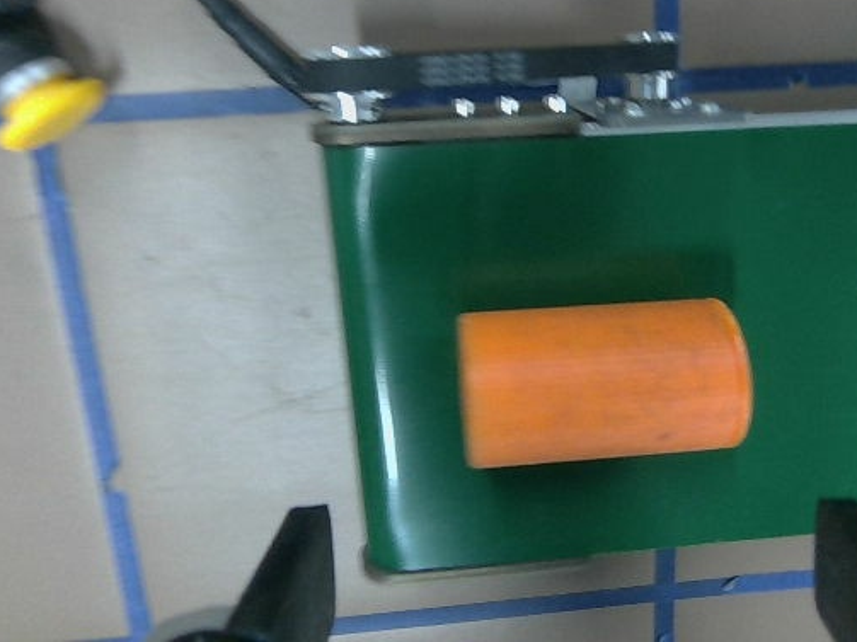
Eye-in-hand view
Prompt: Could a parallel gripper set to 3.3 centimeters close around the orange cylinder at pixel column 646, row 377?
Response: No.

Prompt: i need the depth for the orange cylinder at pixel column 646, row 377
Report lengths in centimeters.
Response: Approximately 22.6 centimeters.

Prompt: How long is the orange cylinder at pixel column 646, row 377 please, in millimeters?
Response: Approximately 84 millimeters.

